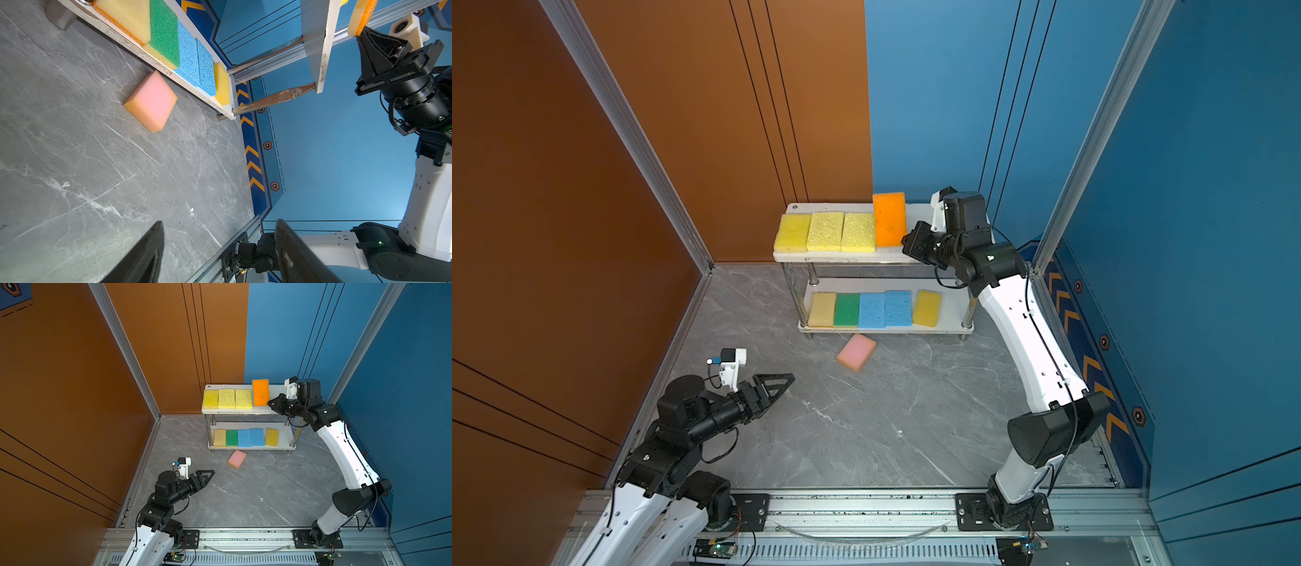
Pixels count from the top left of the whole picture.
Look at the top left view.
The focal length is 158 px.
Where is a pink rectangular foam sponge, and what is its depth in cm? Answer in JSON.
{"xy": [152, 100], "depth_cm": 30.0}
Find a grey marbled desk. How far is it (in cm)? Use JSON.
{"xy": [97, 184], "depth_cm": 22.3}
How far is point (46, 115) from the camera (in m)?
0.190
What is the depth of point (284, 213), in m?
0.764
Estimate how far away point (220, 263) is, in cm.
44.3
